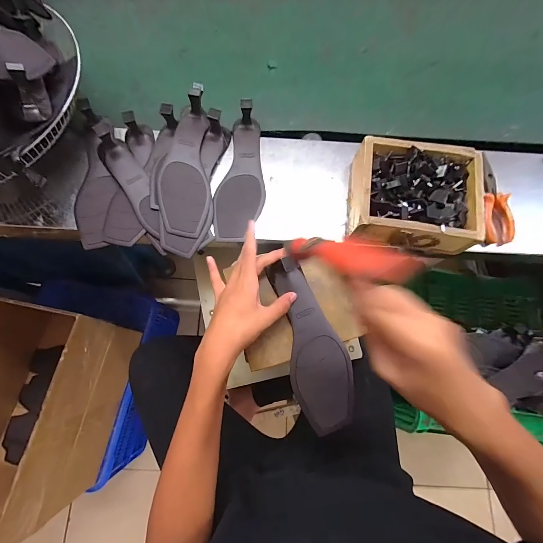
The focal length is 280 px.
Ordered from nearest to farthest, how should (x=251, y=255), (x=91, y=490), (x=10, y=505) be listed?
(x=251, y=255)
(x=10, y=505)
(x=91, y=490)

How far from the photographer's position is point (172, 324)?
115.8cm

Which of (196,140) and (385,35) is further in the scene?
(385,35)

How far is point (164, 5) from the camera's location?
647mm

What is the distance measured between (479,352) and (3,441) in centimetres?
123.4

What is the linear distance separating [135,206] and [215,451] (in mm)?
377

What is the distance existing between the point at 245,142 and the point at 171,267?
2.673ft

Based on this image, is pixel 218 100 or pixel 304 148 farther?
pixel 218 100

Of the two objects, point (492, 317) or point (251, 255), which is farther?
point (492, 317)

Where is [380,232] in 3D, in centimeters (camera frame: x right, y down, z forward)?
(16.0, -5.6, 42.7)

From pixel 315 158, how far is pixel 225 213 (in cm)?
19.1

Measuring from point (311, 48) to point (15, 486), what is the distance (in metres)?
1.013

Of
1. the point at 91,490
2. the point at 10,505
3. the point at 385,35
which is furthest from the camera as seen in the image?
the point at 91,490

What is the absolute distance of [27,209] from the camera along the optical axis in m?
0.477

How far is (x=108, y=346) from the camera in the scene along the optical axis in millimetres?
665

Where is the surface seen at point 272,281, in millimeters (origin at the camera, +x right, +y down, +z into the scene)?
(0, 16, 399)

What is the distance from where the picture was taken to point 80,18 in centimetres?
61.5

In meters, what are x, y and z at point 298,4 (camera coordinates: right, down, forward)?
(0.054, -0.567, 0.639)

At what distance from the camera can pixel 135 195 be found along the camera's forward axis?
17.54 inches

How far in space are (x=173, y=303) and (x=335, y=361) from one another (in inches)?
37.91

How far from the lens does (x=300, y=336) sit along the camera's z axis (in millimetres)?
377

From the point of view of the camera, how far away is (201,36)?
61.6 centimetres

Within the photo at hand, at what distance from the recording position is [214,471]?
1.053ft
